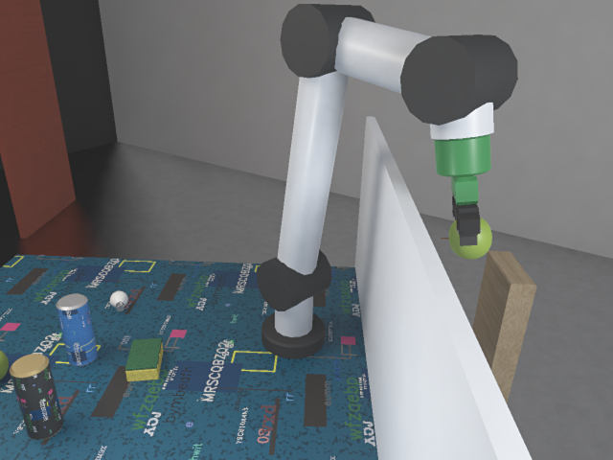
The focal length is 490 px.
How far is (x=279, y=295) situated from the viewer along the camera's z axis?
0.928m

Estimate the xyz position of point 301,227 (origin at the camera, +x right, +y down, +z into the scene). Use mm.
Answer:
(-9, -4, 866)

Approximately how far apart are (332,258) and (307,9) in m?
2.102

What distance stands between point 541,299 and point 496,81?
2.099 meters

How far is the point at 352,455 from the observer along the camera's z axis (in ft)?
2.521

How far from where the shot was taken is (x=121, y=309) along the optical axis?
3.560 ft

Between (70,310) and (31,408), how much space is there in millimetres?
186

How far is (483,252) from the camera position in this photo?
0.648 m

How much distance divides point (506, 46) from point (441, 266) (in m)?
0.306

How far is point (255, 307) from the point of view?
1137 millimetres

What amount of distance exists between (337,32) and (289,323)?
0.546 metres

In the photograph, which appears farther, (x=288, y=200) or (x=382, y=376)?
(x=288, y=200)

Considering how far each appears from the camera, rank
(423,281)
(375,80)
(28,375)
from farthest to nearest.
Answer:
1. (28,375)
2. (375,80)
3. (423,281)

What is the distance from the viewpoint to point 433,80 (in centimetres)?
58.0

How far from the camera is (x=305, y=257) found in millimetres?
900

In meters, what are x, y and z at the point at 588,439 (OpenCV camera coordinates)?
(0.928, 0.688, 1.616)

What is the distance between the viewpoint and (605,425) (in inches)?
65.92

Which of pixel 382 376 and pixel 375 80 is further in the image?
pixel 382 376

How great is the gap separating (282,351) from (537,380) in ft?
4.377

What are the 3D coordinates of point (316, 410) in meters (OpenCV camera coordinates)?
(0.017, 0.313, 0.852)

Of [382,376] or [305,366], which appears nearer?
[382,376]

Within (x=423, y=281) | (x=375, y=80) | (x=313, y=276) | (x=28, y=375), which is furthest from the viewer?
(x=313, y=276)

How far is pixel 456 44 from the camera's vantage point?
54.9 cm
